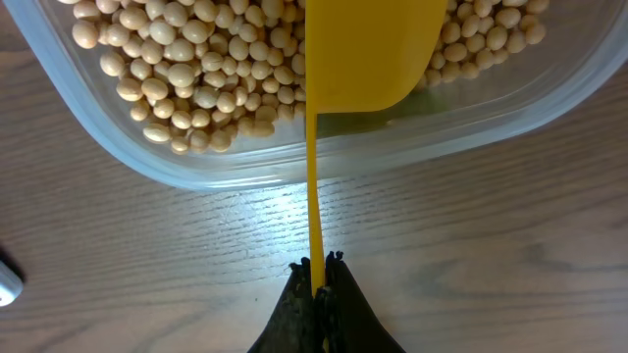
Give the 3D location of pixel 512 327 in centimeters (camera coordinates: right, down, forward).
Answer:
(16.2, 12.3, 25.4)

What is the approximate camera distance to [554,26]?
9.6 cm

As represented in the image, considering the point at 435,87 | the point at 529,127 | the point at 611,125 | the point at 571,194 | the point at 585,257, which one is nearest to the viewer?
the point at 529,127

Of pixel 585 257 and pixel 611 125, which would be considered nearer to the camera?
pixel 611 125

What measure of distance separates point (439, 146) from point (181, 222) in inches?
6.34

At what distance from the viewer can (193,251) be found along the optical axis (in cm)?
21.0

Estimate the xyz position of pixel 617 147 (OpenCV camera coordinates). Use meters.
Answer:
(0.175, -0.016, 0.180)

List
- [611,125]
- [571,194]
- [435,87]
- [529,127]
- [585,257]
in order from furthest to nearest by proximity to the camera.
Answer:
1. [585,257]
2. [571,194]
3. [611,125]
4. [435,87]
5. [529,127]

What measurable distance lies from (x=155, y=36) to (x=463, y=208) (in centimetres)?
18.6

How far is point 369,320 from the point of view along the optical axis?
0.063 meters

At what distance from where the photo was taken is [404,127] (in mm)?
104

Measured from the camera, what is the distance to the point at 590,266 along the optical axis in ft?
0.733

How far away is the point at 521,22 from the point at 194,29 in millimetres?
104

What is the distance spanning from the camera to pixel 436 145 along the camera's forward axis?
101 mm

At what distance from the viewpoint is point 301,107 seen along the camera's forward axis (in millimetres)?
111

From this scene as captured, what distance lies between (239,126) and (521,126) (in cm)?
8.9

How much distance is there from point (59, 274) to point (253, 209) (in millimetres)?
148

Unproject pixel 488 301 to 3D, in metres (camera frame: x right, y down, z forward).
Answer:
(0.134, 0.096, 0.239)

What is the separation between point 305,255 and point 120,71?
0.157 metres

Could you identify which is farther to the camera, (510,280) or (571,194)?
(510,280)

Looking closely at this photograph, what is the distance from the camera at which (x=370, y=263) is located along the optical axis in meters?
0.218

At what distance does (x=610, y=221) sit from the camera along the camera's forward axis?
0.671 feet

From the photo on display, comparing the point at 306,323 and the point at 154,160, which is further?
the point at 154,160
